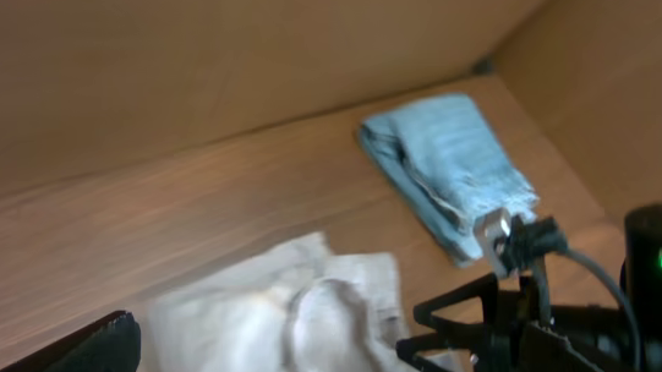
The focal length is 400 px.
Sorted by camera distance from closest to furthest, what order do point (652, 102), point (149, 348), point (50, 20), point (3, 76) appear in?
point (50, 20)
point (3, 76)
point (149, 348)
point (652, 102)

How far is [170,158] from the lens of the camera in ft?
1.749

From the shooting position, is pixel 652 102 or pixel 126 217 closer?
pixel 126 217

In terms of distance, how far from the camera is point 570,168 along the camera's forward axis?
82.5 cm

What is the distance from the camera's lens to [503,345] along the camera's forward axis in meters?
0.252

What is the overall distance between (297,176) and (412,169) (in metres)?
0.177

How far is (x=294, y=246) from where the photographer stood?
0.530m

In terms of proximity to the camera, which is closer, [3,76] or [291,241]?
[3,76]

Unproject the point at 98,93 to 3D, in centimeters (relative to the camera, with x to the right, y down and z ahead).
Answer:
(-21.8, -8.7, 37.2)

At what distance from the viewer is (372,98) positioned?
2.372ft

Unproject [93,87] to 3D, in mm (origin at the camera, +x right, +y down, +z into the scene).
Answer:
(-216, -90, 362)

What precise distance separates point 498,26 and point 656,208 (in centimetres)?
57.8

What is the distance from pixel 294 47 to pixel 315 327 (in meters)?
0.316

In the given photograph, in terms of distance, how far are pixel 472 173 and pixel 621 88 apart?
13.33 inches

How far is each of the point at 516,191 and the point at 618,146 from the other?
0.267 m

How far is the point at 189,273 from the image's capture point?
0.471 m

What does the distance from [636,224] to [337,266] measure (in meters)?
0.329

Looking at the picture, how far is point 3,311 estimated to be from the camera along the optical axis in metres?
0.392

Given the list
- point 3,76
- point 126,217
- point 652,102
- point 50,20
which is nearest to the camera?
point 50,20

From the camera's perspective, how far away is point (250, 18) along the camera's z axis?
1.266ft

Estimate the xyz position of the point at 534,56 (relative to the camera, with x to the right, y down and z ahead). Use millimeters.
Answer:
(415, -264, 811)

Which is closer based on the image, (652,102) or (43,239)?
(43,239)

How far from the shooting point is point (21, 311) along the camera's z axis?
0.397m
